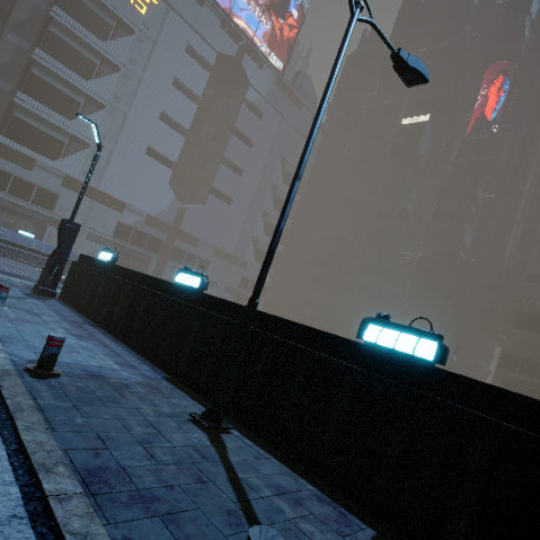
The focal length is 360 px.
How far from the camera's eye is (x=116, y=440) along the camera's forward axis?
4.18 m

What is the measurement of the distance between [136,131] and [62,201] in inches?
605

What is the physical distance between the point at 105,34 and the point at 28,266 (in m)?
43.4

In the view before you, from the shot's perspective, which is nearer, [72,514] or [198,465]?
[72,514]

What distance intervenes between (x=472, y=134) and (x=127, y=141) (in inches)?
2381

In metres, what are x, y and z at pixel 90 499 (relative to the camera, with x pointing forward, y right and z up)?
(2.96, -1.47, -1.91)

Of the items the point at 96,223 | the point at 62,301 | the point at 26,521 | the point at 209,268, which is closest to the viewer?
the point at 26,521

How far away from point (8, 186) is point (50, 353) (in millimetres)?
54594

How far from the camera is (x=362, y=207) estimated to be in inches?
3124

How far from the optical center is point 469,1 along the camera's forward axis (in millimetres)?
74319

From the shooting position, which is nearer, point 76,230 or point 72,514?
point 72,514

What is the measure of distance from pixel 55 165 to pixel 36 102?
7.54 meters

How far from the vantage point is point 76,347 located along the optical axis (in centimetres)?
801

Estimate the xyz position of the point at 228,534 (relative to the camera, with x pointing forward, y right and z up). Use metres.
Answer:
(2.97, -0.36, -2.31)

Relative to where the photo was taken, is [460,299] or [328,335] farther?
[460,299]

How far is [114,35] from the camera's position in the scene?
56874 millimetres

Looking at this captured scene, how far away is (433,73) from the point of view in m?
74.9

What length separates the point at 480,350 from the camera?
214 ft

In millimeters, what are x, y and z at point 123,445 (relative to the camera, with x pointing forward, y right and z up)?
(4087, -1645, -2011)

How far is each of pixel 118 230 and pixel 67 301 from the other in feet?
158

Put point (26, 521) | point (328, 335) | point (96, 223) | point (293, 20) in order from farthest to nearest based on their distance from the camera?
point (293, 20) → point (96, 223) → point (328, 335) → point (26, 521)

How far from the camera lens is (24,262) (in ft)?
97.3

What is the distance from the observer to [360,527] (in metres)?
3.73
